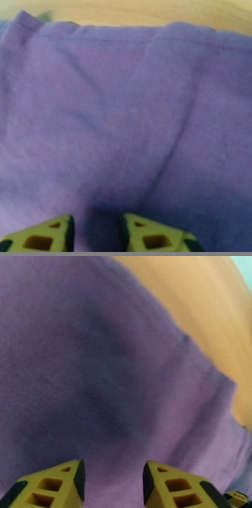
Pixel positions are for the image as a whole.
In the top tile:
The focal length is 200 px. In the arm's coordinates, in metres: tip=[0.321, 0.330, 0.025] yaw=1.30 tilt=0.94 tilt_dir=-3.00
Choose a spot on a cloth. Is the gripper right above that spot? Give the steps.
Cloth: pixel (116, 117)
Where the gripper would land: (109, 220)
Offset right in the picture: about 0.009 m
Offset up in the picture: about 0.055 m
Picture right, in the arm's axes = (cos(yaw), sin(yaw)) = (cos(1.30), sin(1.30)) = (0.267, 0.964)
Picture up, in the arm's axes = (-sin(yaw), cos(yaw)) = (-0.964, 0.267)
Move = offset right * picture right + offset up * picture up = 0.009 * (0.267, 0.964) + 0.055 * (-0.964, 0.267) = (-0.051, 0.023) m
Goal = tip + move = (0.321, 0.330) + (-0.051, 0.023) = (0.270, 0.353) m
Distance to move = sqrt((-0.051)^2 + 0.023^2) = 0.056 m
Lined up (within 0.02 m)? 0.056 >= 0.02, so no
